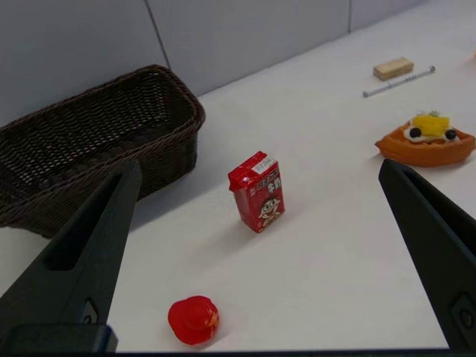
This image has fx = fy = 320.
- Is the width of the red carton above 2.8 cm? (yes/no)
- yes
